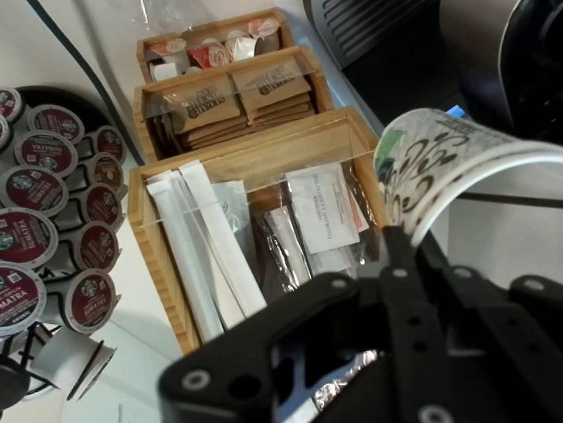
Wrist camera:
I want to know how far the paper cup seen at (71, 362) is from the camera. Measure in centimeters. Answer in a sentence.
The distance from the camera to the paper cup seen at (71, 362) is 32.8 centimeters.
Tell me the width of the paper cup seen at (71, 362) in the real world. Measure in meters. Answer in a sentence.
The paper cup seen at (71, 362) is roughly 0.046 meters across.
